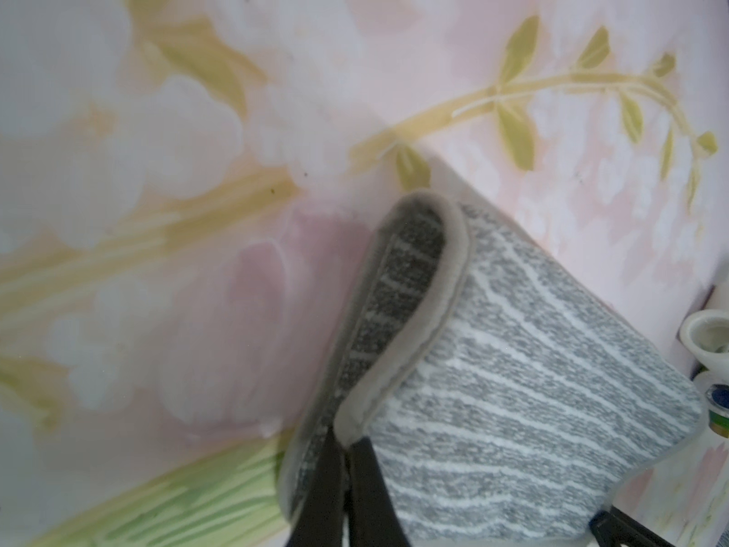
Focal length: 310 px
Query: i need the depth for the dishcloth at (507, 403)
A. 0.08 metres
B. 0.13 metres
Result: B. 0.13 metres
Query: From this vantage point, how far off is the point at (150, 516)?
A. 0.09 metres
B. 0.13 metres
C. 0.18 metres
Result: A. 0.09 metres
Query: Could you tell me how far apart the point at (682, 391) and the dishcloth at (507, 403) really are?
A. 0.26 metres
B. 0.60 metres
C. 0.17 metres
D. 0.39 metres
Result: C. 0.17 metres
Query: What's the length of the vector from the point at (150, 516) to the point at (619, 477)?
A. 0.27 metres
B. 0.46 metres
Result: A. 0.27 metres
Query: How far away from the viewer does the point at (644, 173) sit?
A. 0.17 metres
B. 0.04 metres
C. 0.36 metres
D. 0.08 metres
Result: A. 0.17 metres
